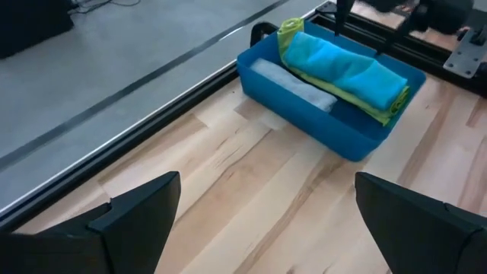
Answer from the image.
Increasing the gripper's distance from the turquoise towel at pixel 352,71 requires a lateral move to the left.
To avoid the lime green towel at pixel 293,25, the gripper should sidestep left.
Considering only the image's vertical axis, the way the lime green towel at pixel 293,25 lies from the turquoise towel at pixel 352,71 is up.
